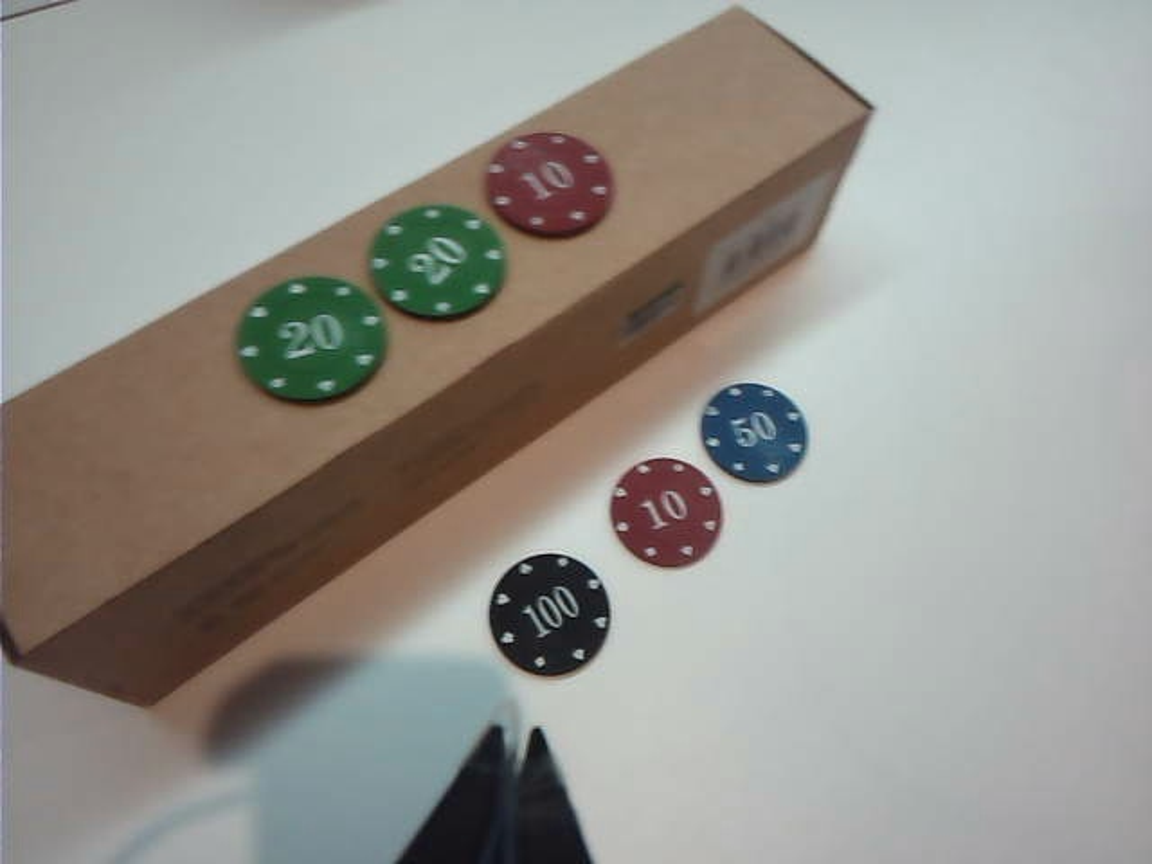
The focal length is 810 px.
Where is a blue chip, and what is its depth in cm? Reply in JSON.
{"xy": [755, 434], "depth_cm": 29.1}
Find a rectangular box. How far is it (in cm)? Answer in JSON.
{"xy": [182, 468], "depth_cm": 20.3}
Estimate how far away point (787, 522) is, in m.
0.279
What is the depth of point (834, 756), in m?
0.248
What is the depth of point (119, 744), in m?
0.236
